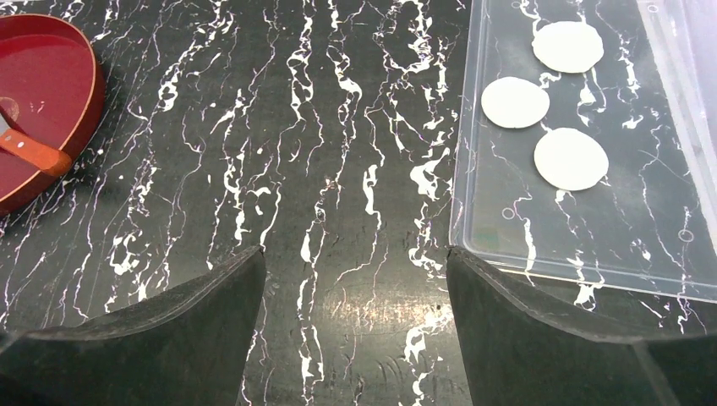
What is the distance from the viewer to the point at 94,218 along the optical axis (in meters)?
0.38

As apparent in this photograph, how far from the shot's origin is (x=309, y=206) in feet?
1.17

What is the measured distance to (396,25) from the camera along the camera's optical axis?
0.43 meters

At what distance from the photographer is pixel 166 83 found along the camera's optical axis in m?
0.44

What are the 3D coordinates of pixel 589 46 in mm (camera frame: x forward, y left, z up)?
(386, -245, 171)

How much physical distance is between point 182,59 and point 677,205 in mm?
547

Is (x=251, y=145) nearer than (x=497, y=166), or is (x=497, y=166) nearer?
(x=497, y=166)

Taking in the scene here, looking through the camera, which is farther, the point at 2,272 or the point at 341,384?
the point at 2,272

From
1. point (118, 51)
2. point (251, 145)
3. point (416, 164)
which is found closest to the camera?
point (416, 164)

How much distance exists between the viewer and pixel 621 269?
301 millimetres

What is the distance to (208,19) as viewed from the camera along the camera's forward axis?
47.5 centimetres

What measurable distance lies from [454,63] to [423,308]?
0.27 m

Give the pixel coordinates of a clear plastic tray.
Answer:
(592, 240)

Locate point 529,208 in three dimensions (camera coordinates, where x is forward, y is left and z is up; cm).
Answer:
(33.0, -15.4, -0.2)

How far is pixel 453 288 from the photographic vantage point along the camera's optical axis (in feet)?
0.44

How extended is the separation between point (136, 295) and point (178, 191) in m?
0.11

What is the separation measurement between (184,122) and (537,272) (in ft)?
1.29

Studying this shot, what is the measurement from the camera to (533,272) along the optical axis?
309 millimetres
